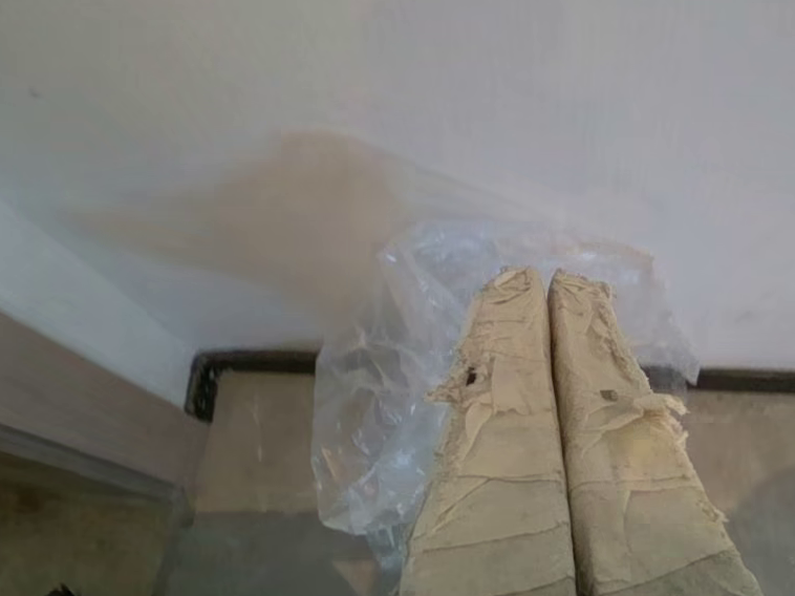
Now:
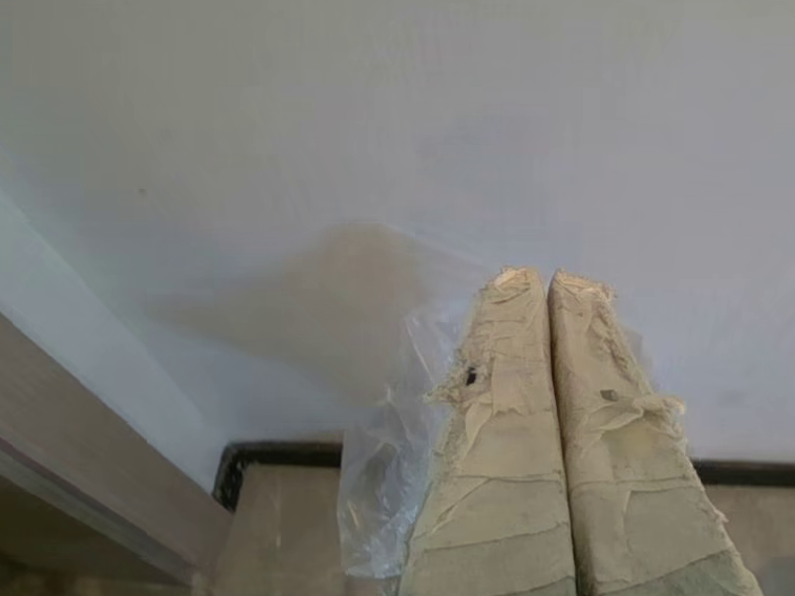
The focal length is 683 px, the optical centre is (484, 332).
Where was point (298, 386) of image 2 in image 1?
[265, 299]
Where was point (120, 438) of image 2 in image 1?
[67, 368]
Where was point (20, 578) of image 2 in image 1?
out of view
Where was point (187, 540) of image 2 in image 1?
[161, 459]
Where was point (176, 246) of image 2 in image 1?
[94, 157]
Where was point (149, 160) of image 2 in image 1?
[33, 55]
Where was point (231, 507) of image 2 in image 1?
[206, 418]
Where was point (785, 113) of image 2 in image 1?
out of view
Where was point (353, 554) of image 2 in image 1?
[331, 504]
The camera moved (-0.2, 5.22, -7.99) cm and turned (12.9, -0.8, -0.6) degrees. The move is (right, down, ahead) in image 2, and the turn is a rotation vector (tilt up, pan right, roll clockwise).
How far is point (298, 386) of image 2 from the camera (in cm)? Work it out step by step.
Match in image 1: (265, 299)
Lens distortion: small
Corrected for the turn = (265, 299) rotated by (-12.9, 0.8, 0.6) degrees = (272, 452)
Parallax in y = 452 − 386 = 66 px
Pixels from centre = 452 − 332 = 120 px
Depth = (focal length × move down − pixels from centre × move ahead) ÷ parallax = (683 × 5.22 − 120 × (-7.99)) ÷ 66 = (3565.26 − (-958.8)) ÷ 66 = 4524.06 ÷ 66 = 68.5 cm
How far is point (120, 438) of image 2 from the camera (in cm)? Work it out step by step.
Match in image 1: (67, 368)
Lens distortion: small
Corrected for the turn = (67, 368) rotated by (-12.9, 0.8, 0.6) degrees = (64, 521)
Parallax in y = 521 − 438 = 83 px
Pixels from centre = 521 − 332 = 189 px
Depth = (focal length × move down − pixels from centre × move ahead) ÷ parallax = (683 × 5.22 − 189 × (-7.99)) ÷ 83 = (3565.26 − (-1510.11)) ÷ 83 = 5075.37 ÷ 83 = 61.1 cm
